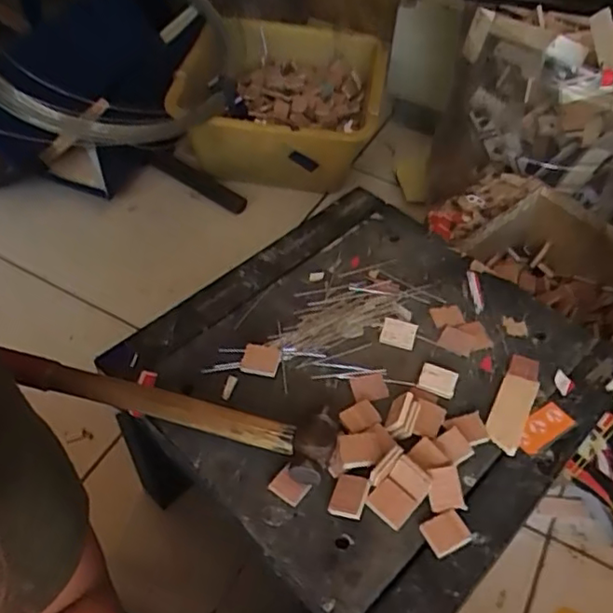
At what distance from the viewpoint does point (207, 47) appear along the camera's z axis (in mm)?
858

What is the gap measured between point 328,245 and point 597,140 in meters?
0.309

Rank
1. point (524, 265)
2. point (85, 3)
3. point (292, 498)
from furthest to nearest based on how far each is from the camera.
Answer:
point (85, 3)
point (524, 265)
point (292, 498)

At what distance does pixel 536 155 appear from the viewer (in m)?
0.640

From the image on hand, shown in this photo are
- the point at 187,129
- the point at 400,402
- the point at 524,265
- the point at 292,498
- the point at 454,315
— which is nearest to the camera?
the point at 292,498

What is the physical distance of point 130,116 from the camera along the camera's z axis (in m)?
0.689

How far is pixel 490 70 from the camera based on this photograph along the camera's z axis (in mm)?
599

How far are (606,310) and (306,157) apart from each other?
39.7cm

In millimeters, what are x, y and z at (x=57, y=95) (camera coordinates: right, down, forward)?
(-273, -231, 672)

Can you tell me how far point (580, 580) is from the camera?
1.782 ft

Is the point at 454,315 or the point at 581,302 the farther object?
the point at 581,302

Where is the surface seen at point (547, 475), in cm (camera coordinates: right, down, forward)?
(15.0, 10.6, 38.4)

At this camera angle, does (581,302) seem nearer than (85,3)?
Yes

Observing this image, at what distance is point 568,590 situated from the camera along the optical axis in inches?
21.13

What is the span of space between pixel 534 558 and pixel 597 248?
303mm

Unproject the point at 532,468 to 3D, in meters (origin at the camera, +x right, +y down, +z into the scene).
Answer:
(0.142, 0.101, 0.385)

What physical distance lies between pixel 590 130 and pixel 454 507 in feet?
1.410

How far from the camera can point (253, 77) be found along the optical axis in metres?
0.880

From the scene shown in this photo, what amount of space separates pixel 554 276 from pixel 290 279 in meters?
0.324

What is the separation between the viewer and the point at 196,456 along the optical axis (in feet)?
1.244

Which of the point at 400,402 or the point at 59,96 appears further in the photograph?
the point at 59,96

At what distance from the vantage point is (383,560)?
0.343 metres

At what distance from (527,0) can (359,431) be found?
0.467m
